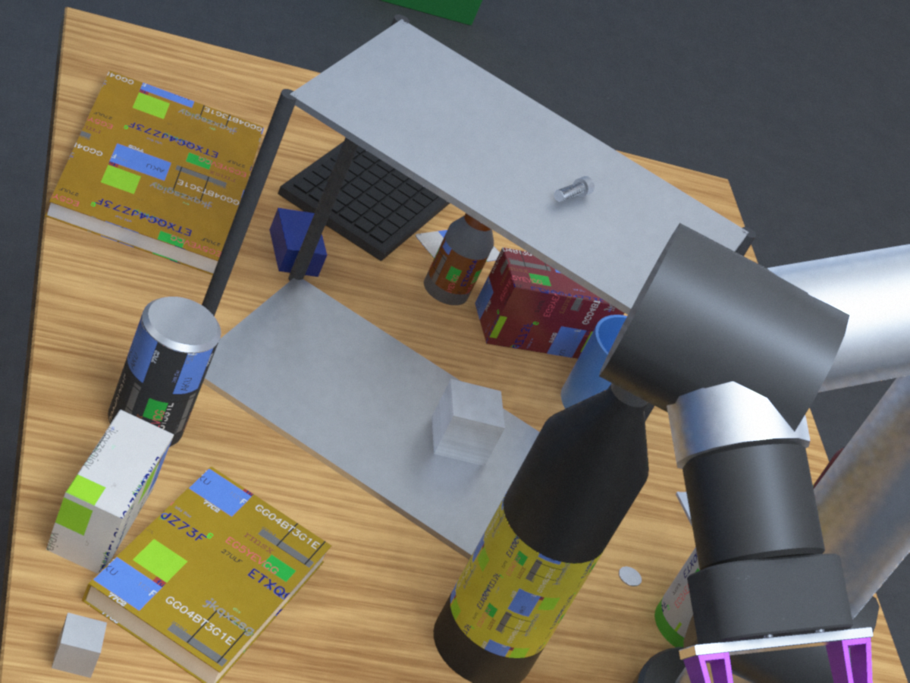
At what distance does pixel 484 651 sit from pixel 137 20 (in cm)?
217.5

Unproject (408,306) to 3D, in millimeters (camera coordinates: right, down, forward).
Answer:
(-46, -35, 1844)

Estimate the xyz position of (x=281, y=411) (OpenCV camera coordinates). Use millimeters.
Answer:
(-154, 62, 1649)

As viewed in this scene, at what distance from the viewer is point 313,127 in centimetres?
202.0

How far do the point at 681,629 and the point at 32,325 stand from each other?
62.5cm

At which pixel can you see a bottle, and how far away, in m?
(459, 261), 1.836 m

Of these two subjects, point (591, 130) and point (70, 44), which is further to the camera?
point (591, 130)

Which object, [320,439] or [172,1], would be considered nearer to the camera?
[320,439]

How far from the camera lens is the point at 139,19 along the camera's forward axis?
340.2cm

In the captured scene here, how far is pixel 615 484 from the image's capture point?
136.6cm

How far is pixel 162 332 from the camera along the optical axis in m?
1.491

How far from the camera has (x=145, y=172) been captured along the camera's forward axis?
71.55 inches

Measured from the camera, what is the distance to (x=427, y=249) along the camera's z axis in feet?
6.323

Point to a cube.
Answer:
[468,422]

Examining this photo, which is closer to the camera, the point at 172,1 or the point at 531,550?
the point at 531,550

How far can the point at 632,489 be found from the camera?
1377 mm

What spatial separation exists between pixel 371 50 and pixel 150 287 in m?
0.326

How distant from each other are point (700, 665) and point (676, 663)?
50.5 centimetres

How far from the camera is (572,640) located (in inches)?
62.16
